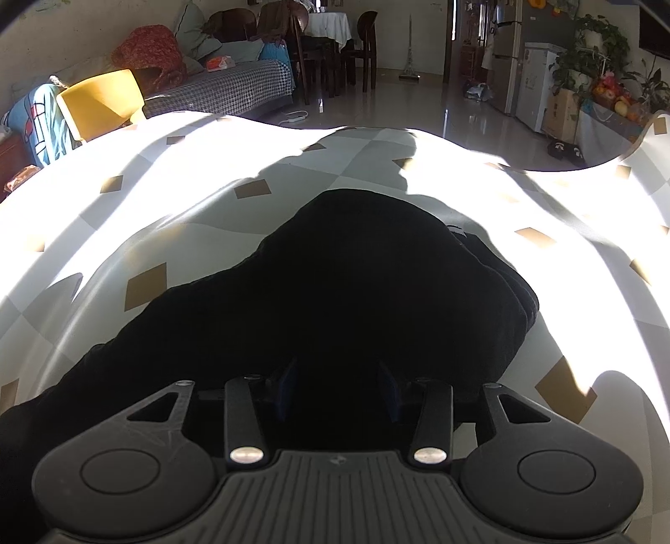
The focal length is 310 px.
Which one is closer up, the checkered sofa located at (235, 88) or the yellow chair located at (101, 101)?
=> The yellow chair.
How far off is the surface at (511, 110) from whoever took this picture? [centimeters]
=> 211.4 centimeters.
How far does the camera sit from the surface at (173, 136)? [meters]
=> 0.577 meters.
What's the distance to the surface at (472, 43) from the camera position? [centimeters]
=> 291.0 centimeters.
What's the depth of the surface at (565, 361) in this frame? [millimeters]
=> 179 millimeters.
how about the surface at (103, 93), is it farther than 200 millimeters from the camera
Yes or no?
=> Yes.
